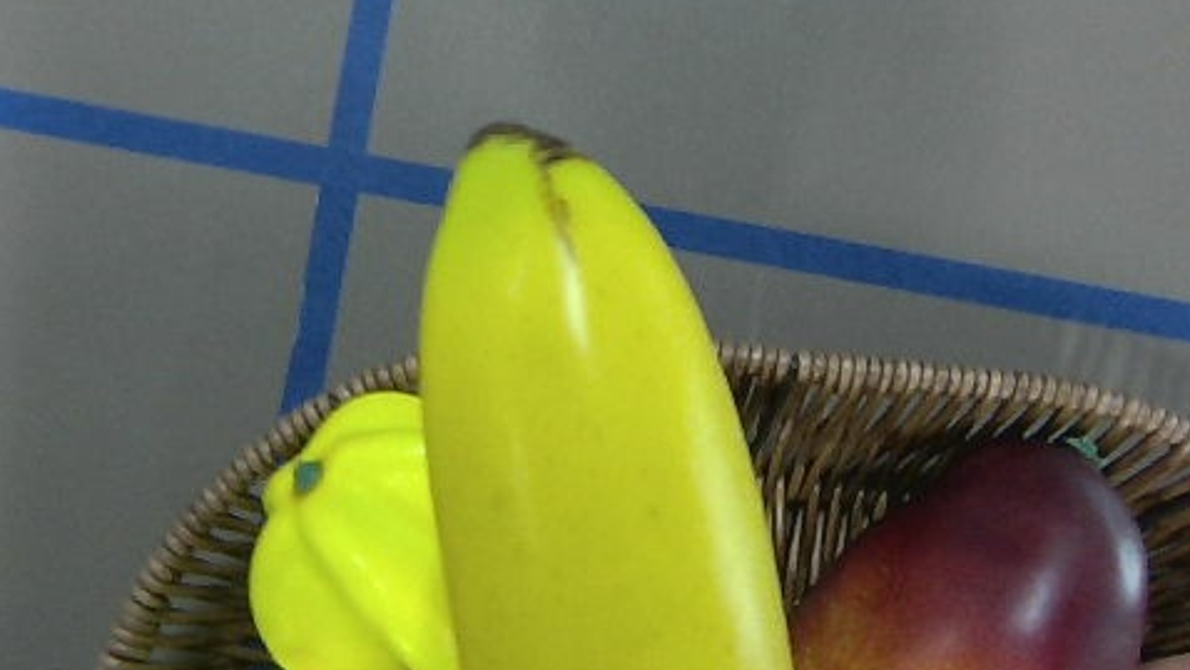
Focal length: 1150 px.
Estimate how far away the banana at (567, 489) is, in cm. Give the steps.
Real size ≈ 3.7 cm
Endpoints: (434, 510), (746, 461)
Apparent size = √((746 − 434)² + (510 − 461)²) = 316 px
Depth = focal length × real size / apparent size = 1150 × 3.7 / 316 = 13.5 cm
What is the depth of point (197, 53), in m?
0.299
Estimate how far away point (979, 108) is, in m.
0.303
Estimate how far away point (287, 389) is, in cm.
29.8
